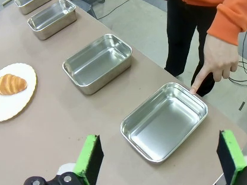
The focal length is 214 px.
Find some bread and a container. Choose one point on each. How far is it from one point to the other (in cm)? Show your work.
Bread: at (9, 84), depth ~ 55.6 cm
Container: at (164, 119), depth ~ 52.0 cm
Difference across the image ~ 47.3 cm
Depth difference = 55.6 - 52.0 = 3.6 cm
Distance = sqrt(difference across the image**2 + depth difference**2) = sqrt(47.3**2 + 3.6**2) = 47.4 cm
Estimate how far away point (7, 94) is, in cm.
56.4
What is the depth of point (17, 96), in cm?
56.5
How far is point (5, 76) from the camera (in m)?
0.56
